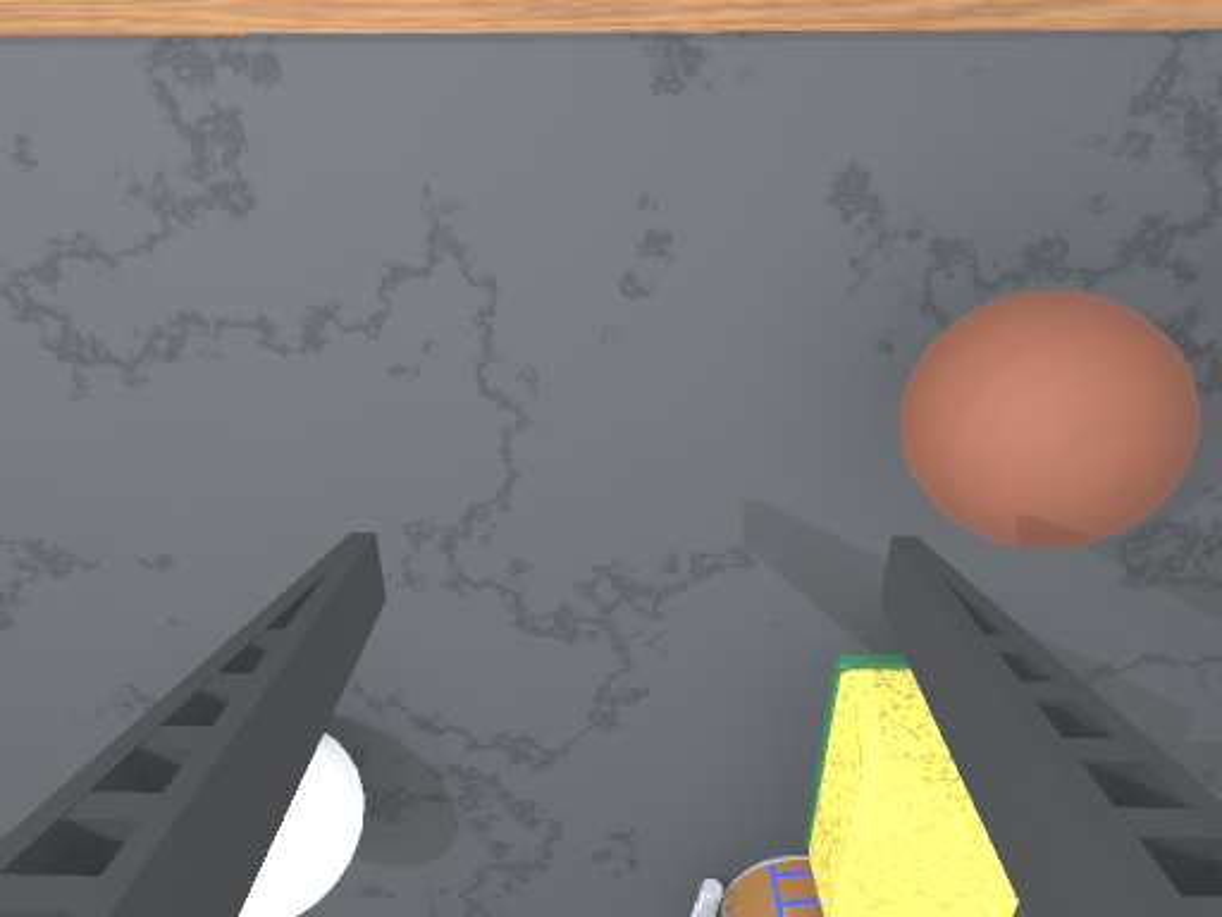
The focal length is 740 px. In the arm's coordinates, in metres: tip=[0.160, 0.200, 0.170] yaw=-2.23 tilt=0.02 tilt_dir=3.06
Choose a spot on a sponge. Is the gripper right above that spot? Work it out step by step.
Sponge: pixel (893, 805)
Going straight down, the gripper lands at: (627, 363)
Error right in the picture ≈ 0.074 m
Error up in the picture ≈ -0.116 m
Picture right, in the arm's axes = (cos(yaw), sin(yaw)) = (cos(-2.23), sin(-2.23)) = (-0.612, -0.790)
Picture up, in the arm's axes = (-sin(yaw), cos(yaw)) = (0.790, -0.612)
Move = error right × picture right + error up × picture up = 0.074 × (-0.612, -0.790) + (-0.116) × (0.790, -0.612) = (-0.137, 0.013) m
Goal = tip + move = (0.160, 0.200) + (-0.137, 0.013) = (0.023, 0.213) m
Length of the move = √((-0.137)² + 0.013²) = 0.138 m
Lined up (within 0.02 m)? 0.138 ≥ 0.02, so no
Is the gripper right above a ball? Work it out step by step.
Ball: pixel (1048, 419)
Going straight down, the gripper lands at: (627, 363)
Error right in the picture ≈ 0.080 m
Error up in the picture ≈ 0.006 m (measured in the arm's xy plane; from this camera angle, the point appears below the landing spot)
Picture right, in the arm's axes = (cos(yaw), sin(yaw)) = (cos(-2.23), sin(-2.23)) = (-0.612, -0.790)
Picture up, in the arm's axes = (-sin(yaw), cos(yaw)) = (0.790, -0.612)
Move = error right × picture right + error up × picture up = 0.080 × (-0.612, -0.790) + 0.006 × (0.790, -0.612) = (-0.044, -0.067) m
Goal = tip + move = (0.160, 0.200) + (-0.044, -0.067) = (0.116, 0.133) m
Length of the move = √((-0.044)² + (-0.067)²) = 0.080 m
Lined up (within 0.02 m)? 0.080 ≥ 0.02, so no
